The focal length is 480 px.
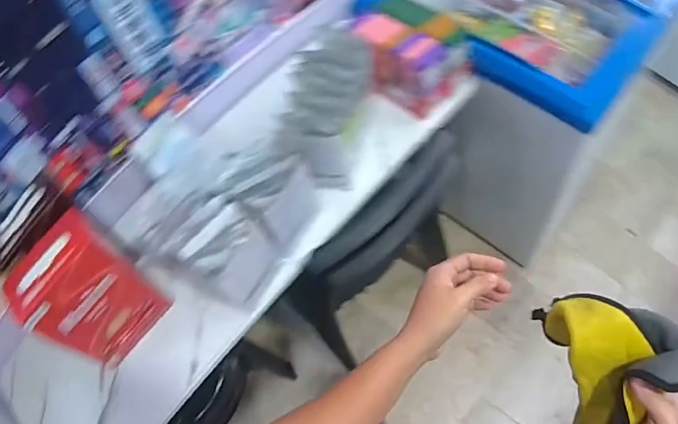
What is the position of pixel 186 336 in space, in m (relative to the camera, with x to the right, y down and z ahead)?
(-0.275, 0.214, 0.814)

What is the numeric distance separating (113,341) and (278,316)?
0.652 meters

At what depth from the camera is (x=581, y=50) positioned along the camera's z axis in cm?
120.6

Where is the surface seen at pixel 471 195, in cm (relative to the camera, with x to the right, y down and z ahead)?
(37.1, -5.0, 132.4)

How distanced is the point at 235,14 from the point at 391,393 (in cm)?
81.3

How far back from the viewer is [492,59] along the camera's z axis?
944mm

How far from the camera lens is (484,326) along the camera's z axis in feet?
4.684

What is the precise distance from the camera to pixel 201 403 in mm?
1000

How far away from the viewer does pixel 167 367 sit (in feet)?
2.605

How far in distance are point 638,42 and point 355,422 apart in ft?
4.111

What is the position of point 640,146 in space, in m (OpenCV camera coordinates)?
(1.213, -0.305, 1.680)

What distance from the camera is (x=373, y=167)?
91.2cm

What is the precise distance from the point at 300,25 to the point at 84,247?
696 mm

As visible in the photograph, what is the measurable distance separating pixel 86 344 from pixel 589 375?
2.402 ft

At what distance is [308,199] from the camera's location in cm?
82.5

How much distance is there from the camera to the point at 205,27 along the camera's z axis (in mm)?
898

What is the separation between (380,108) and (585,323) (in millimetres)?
713

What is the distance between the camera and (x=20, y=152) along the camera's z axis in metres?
0.703
